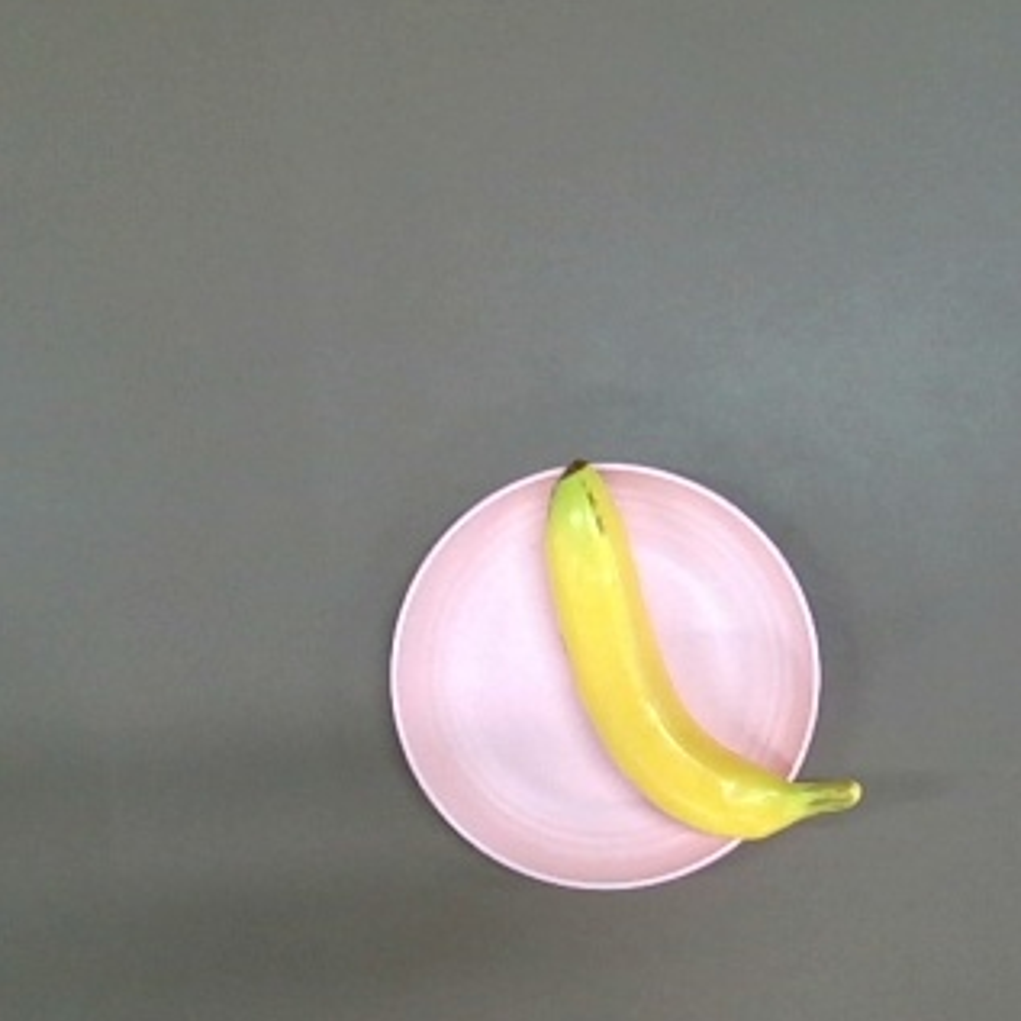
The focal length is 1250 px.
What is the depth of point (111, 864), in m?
0.607
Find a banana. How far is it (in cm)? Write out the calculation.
Location: (687, 771)
Edge pixels: (544, 542), (781, 827)
Span in the image = √((781 - 544)² + (827 - 542)²) = 371 px
Actual span ≈ 16.6 cm
Depth = focal length · actual span / span in the image = 1250 · 16.6 / 371 = 55.9 cm
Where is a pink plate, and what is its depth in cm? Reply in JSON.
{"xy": [494, 729], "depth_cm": 59.0}
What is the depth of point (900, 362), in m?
0.585
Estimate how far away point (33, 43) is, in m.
0.577
